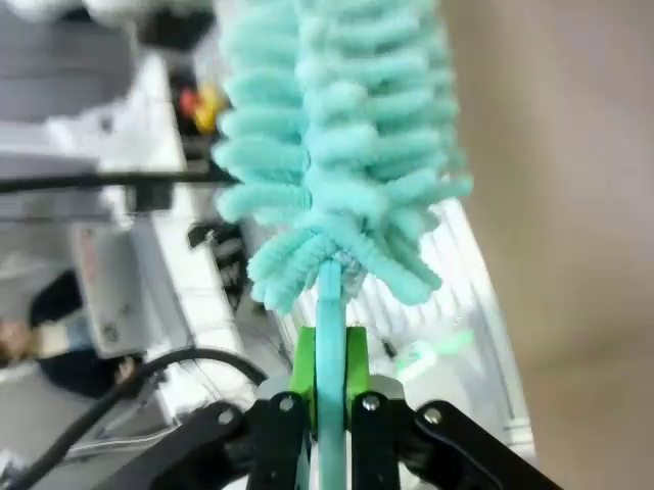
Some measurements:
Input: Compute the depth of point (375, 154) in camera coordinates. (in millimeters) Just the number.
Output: 97
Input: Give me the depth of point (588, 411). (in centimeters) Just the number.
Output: 25.2
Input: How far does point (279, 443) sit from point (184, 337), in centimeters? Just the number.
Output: 80.9
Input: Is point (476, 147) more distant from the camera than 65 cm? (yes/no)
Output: no
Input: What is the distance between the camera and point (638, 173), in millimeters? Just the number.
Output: 210
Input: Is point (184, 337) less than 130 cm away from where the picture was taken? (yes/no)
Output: yes
